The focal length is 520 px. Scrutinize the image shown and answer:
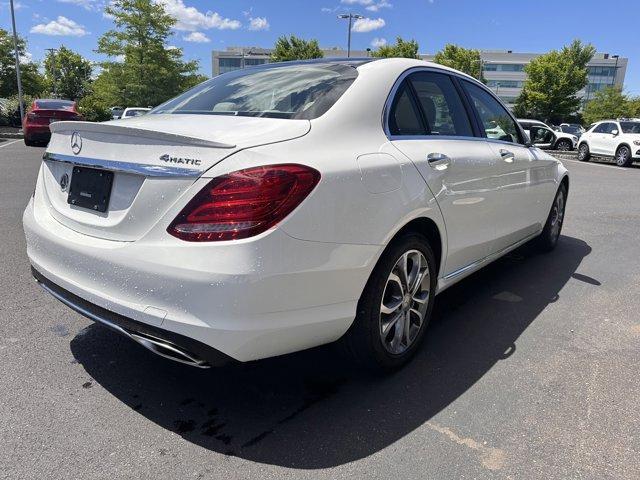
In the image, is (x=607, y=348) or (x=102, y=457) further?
(x=607, y=348)

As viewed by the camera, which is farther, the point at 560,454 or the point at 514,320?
the point at 514,320

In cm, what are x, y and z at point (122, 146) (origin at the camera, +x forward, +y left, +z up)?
(227, 86, 41)

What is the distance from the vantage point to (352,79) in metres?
2.73

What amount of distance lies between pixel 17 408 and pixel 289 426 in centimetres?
127

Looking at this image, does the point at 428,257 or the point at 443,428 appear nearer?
the point at 443,428

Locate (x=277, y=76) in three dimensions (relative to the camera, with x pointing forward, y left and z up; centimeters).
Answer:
(304, 25, 95)

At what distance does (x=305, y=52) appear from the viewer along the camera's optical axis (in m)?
55.0

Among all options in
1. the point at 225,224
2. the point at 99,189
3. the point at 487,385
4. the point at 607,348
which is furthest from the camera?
the point at 607,348

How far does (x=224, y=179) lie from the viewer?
2.01 meters

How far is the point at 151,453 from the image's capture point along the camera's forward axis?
2160mm

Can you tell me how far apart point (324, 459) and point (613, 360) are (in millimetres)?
2028

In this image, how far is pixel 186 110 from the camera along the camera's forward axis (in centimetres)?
303

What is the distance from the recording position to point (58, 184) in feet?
8.71

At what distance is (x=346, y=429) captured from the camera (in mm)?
2369

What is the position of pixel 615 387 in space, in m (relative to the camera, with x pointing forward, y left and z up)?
(2.83, -1.60, -0.80)

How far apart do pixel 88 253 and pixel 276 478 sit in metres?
1.25

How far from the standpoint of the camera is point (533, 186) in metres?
4.45

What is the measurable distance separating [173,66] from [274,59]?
14.8 meters

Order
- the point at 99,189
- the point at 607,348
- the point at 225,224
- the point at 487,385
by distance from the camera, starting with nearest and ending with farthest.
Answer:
1. the point at 225,224
2. the point at 99,189
3. the point at 487,385
4. the point at 607,348

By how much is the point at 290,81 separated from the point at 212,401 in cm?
174

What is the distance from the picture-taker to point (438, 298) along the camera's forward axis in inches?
162

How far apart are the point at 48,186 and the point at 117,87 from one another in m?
43.6
